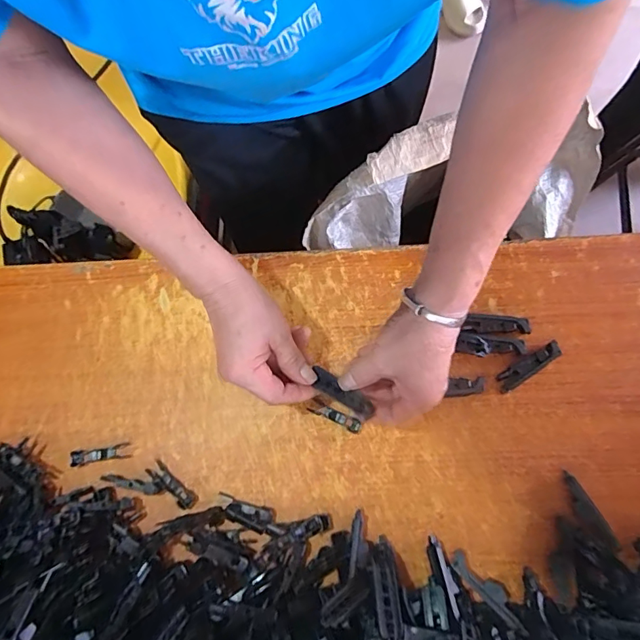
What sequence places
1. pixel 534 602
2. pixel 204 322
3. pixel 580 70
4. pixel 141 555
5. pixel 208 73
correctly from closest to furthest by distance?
pixel 580 70 → pixel 208 73 → pixel 534 602 → pixel 141 555 → pixel 204 322

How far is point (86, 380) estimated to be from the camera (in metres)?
0.493

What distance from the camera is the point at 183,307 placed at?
50.5 centimetres

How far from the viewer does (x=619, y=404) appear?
0.441 metres

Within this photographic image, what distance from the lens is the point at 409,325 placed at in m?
0.340

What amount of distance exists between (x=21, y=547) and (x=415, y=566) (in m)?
0.339

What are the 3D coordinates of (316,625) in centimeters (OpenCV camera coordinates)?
(-0.1, 24.2, 38.8)

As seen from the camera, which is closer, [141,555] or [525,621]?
[525,621]

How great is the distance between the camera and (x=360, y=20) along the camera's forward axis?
0.274 metres

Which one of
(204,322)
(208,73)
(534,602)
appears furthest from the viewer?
(204,322)

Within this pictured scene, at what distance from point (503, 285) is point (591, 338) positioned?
104mm

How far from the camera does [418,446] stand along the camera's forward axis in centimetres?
45.1

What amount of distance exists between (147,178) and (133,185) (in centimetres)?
1.3

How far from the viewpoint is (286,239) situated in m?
0.637

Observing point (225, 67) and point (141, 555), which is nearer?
point (225, 67)

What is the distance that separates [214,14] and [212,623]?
443 mm

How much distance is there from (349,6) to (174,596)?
1.525 ft

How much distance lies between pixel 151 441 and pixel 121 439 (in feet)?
0.096

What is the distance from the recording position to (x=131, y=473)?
0.463 m

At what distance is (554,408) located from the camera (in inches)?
17.53

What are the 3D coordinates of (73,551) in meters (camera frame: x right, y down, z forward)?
(-0.208, 0.195, 0.422)

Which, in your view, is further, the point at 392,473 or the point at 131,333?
the point at 131,333

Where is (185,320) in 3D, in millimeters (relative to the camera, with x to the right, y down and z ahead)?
(-142, -1, 501)
